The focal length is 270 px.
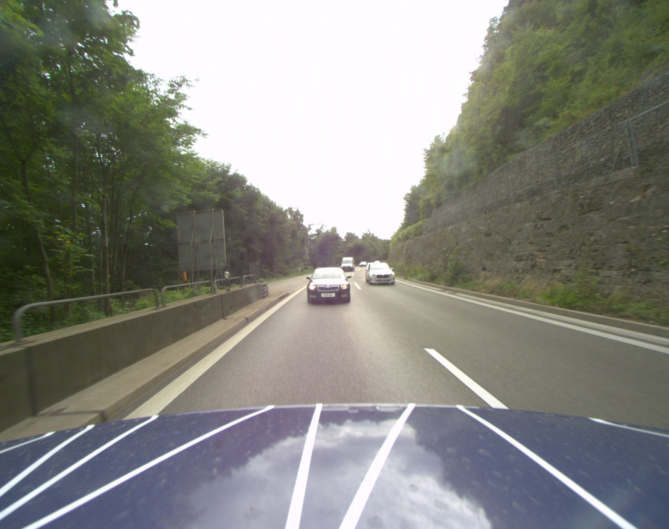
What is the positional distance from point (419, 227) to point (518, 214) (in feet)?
54.2

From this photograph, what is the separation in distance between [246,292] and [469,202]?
15.9 meters

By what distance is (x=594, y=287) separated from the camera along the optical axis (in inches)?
310

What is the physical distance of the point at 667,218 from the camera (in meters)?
6.72

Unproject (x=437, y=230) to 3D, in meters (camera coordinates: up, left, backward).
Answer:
(2.87, -8.53, -23.56)

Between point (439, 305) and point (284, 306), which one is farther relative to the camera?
point (284, 306)

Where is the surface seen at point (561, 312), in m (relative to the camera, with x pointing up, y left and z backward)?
(-1.33, -6.17, -7.87)

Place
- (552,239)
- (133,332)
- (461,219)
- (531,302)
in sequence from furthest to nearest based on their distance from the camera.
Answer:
(461,219) → (552,239) → (531,302) → (133,332)

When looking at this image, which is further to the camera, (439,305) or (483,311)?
(439,305)

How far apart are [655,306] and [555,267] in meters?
3.14

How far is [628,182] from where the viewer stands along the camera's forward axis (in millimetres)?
7796

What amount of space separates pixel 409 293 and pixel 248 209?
24816 millimetres

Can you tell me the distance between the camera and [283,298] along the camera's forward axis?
13.2 meters

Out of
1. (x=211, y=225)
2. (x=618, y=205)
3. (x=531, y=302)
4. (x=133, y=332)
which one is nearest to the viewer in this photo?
(x=133, y=332)

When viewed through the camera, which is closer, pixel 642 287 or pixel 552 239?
pixel 642 287

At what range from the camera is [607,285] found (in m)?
7.62

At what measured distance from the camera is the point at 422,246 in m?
25.2

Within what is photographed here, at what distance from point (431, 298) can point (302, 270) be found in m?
55.5

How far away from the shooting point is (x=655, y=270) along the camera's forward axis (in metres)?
6.67

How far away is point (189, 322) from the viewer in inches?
226

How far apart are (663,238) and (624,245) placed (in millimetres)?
771

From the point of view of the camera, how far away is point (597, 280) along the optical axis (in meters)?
7.78

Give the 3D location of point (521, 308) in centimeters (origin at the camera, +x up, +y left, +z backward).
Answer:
(-141, -594, -912)
